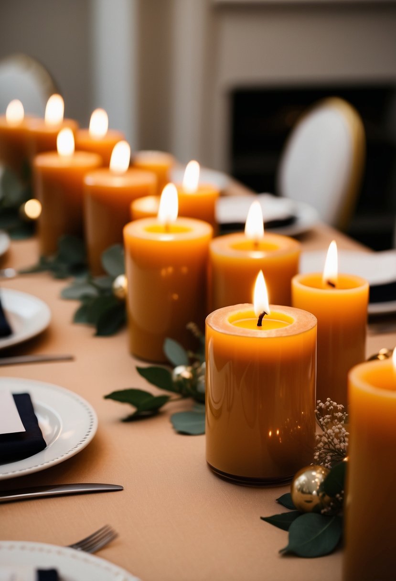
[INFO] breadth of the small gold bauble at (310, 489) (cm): 2.9
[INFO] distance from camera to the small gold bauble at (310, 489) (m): 0.750
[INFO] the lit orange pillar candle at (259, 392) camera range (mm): 785
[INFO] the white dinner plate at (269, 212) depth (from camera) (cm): 147.7
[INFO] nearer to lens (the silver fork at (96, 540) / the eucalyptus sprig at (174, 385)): silver fork
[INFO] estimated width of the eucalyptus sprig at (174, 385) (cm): 7.1
